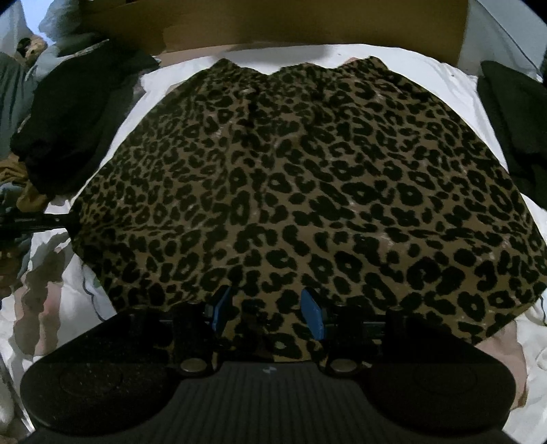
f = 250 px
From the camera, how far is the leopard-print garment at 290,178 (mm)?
233
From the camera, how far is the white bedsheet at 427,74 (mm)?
279
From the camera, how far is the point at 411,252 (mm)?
178
